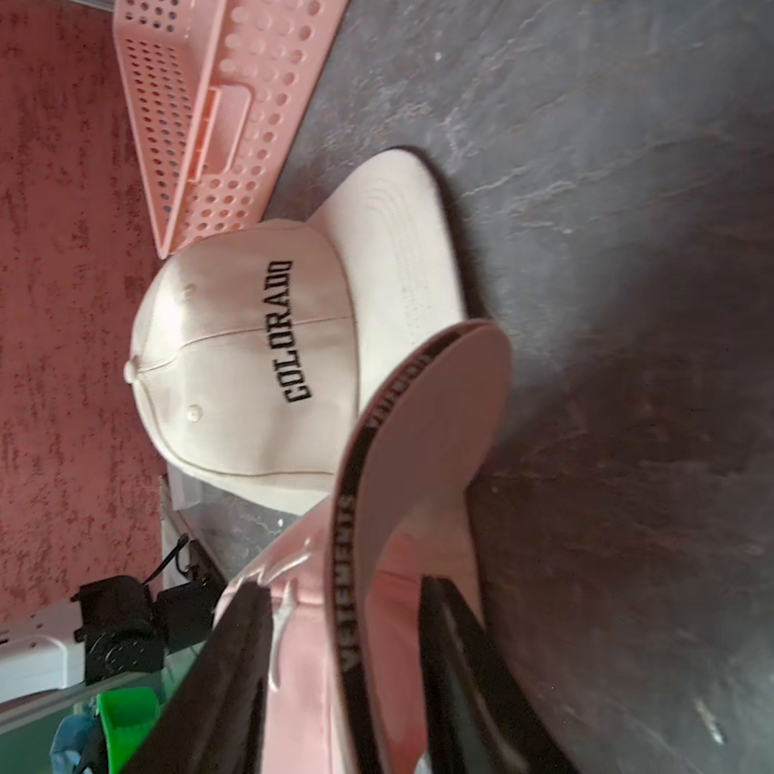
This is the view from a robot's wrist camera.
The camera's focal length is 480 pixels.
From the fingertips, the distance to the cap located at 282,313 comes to 21 centimeters.
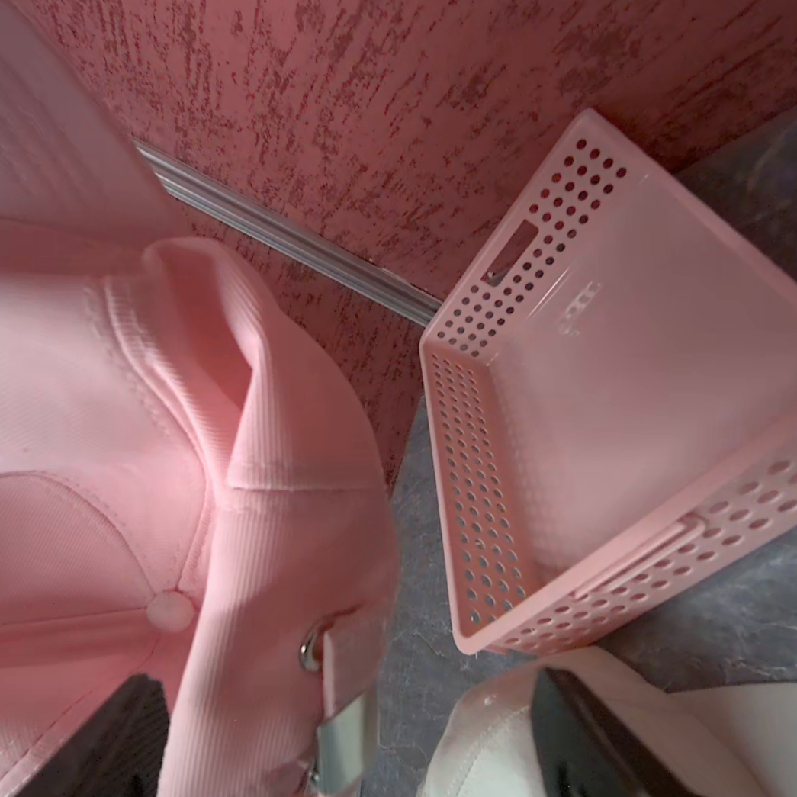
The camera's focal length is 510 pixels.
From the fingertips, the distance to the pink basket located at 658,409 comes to 34 centimeters.
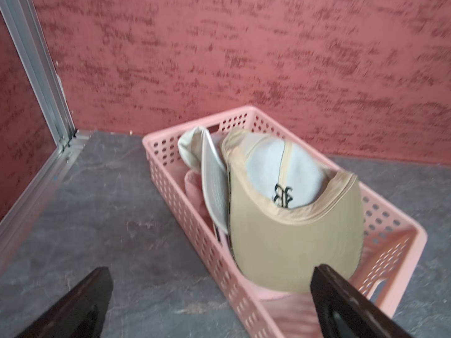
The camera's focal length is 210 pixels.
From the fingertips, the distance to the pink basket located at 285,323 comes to 22 centimeters.
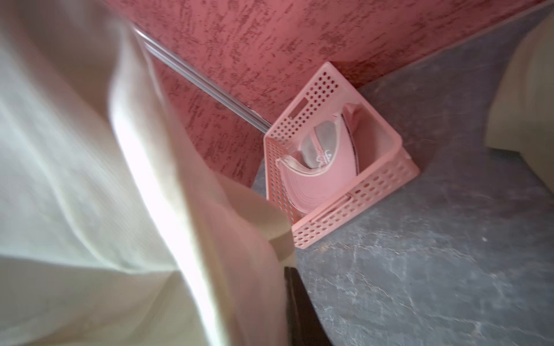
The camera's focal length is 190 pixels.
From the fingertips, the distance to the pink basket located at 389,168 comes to 22 centimeters.
